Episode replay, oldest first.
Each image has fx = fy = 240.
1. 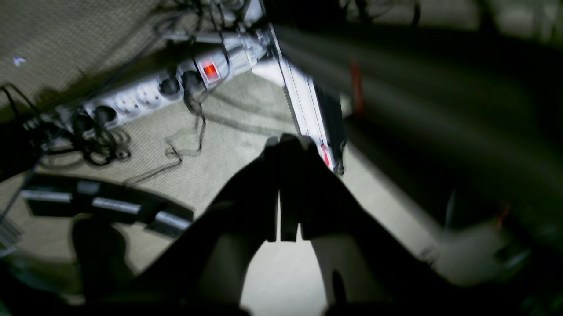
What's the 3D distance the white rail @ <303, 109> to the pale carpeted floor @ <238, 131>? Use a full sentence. The real-world distance between the white rail @ <303, 109> and the pale carpeted floor @ <238, 131> is approximately 13.3 centimeters.
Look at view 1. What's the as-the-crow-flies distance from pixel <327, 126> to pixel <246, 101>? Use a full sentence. From pixel <327, 126> to pixel <246, 101> it is 16.5 centimeters.
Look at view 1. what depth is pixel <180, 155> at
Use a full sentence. The camera's distance to pixel <180, 155> comes out to 46.9 centimeters.
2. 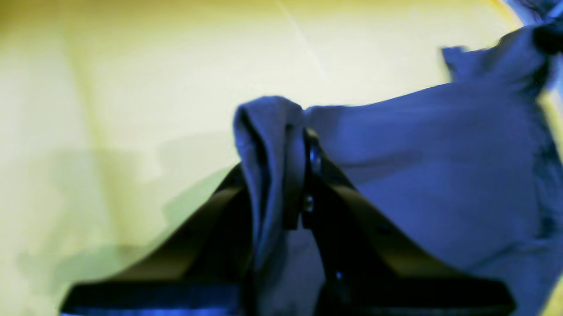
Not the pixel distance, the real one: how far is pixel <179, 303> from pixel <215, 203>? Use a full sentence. A string stretched from pixel <179, 303> to pixel <215, 203> would measure 4.0 centimeters.
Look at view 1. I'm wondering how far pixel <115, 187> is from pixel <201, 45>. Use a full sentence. distance from pixel <201, 45> to pixel <115, 187> is roughly 31.8 centimeters
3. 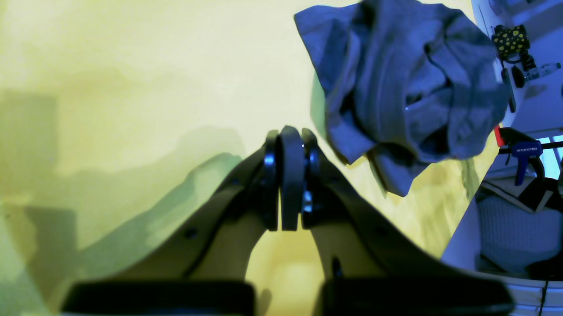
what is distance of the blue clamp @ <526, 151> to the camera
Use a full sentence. From the look of it, the blue clamp @ <526, 151> is 59.4 centimeters from the camera.
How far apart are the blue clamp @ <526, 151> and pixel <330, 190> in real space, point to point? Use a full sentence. Going straight from the blue clamp @ <526, 151> to pixel <330, 190> covers 78.3 centimeters.
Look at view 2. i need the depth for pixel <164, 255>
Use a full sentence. The estimated depth of pixel <164, 255> from the camera is 5.8 centimeters.
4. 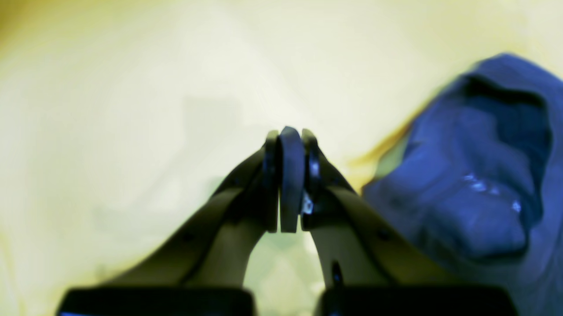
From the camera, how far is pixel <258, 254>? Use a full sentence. The camera's distance to pixel <258, 254> comes out to 18.0 centimeters.
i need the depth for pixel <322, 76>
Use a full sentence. Seen from the camera, pixel <322, 76> lies at a depth of 20.2 centimeters.
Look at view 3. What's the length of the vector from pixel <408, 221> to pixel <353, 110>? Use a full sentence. The direct distance between pixel <408, 221> and pixel <353, 110> works out to 15.1 centimeters.
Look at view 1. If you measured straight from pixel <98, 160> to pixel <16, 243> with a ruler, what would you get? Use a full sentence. Pixel <98, 160> and pixel <16, 243> are 26.0 centimeters apart.
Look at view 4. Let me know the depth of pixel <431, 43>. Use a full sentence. The z-distance from the camera to pixel <431, 43> is 21.3 centimeters.
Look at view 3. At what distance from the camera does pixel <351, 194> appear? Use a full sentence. The photo places pixel <351, 194> at a depth of 8.0 centimeters.
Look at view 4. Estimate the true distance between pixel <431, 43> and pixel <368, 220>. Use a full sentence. Measured in 3D, the distance from pixel <431, 43> to pixel <368, 220> is 21.6 centimeters.
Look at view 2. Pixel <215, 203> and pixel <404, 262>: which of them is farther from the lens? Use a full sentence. Of the two, pixel <215, 203> and pixel <404, 262>, the farther is pixel <215, 203>.
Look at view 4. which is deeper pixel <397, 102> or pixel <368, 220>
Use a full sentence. Of pixel <397, 102> and pixel <368, 220>, the one with the larger depth is pixel <397, 102>.
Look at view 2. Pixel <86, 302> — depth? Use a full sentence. The photo places pixel <86, 302> at a depth of 4.0 centimeters.
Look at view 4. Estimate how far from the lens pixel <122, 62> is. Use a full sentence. The camera's distance to pixel <122, 62> comes out to 18.5 centimeters.
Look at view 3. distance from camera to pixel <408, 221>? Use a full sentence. The photo places pixel <408, 221> at a depth of 27.9 centimeters.
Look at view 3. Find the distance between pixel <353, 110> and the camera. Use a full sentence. The camera depth at pixel <353, 110> is 22.8 centimeters.
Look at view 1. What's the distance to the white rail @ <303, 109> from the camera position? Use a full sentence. From the lens, the white rail @ <303, 109> is about 45.0 centimeters away.
